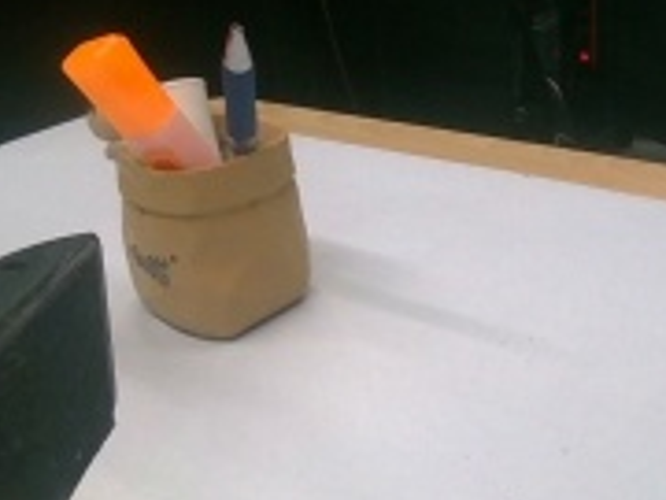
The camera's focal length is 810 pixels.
**When you look at this photo, can you tell me which of the two, the blue pen located at (238, 90) or the spot at (64, 109), is positioned farther away from the camera that took it?**
spot at (64, 109)

**What's the distance from my viewpoint to the spot at (394, 231), in centimeters?**
42.1

**In this picture, how far from the camera is the spot at (345, 457), in centimeters?**
27.0

